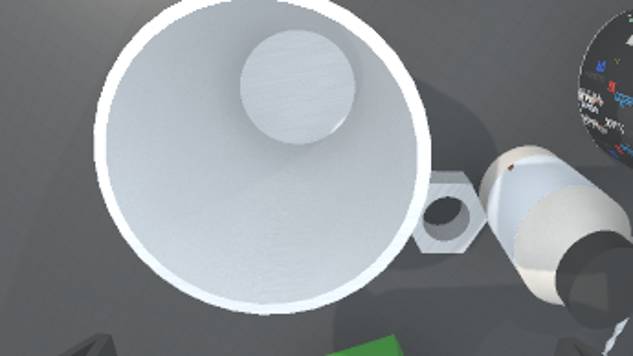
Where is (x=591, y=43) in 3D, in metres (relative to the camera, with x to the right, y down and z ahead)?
(0.119, -0.057, 0.201)

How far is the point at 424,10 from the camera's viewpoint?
0.207 m

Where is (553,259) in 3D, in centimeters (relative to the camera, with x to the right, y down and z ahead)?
(7.7, 2.8, 15.9)

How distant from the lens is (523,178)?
19.4cm

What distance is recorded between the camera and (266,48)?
212mm

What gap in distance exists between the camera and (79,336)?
27.1 centimetres

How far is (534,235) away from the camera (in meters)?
0.167

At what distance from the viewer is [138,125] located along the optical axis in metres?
0.131

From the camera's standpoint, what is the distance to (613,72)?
6.98 inches

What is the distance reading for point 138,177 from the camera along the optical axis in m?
0.132

